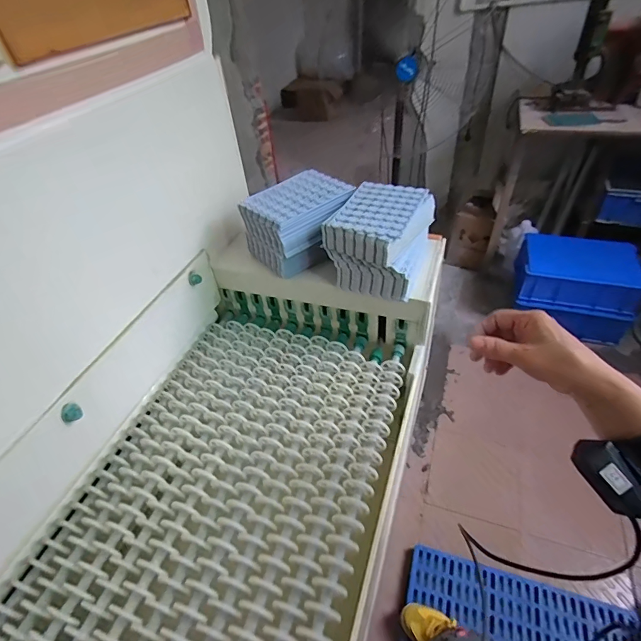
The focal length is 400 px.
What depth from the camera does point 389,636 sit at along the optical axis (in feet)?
3.592

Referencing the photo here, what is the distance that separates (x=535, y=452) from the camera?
149.2cm

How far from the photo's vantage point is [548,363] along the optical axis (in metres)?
0.381

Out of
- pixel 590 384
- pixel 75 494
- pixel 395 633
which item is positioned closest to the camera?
pixel 590 384

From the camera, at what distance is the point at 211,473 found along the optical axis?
1.840 ft

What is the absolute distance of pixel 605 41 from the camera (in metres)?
1.589

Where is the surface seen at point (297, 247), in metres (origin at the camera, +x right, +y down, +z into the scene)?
(-0.038, -0.120, 0.655)

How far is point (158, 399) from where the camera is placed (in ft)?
2.195

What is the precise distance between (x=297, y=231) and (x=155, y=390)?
0.365 meters

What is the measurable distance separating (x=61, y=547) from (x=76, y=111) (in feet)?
2.021

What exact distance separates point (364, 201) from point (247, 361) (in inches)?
13.56

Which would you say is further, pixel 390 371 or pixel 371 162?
pixel 371 162

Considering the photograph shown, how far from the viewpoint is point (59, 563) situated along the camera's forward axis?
1.603 ft

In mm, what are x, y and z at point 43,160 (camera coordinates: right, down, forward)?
(-412, -237, 589)

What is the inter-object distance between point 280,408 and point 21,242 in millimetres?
451

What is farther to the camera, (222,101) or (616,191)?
(616,191)

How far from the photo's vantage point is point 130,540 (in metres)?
0.500

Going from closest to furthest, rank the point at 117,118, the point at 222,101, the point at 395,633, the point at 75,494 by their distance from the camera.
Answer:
the point at 75,494
the point at 117,118
the point at 222,101
the point at 395,633

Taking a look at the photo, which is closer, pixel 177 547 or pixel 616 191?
pixel 177 547

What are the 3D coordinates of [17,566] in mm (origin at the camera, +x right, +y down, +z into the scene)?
(-379, 308, 497)

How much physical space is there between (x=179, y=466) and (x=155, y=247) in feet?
1.294

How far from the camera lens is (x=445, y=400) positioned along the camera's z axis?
5.587 feet

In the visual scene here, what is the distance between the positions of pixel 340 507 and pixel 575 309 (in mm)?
1744
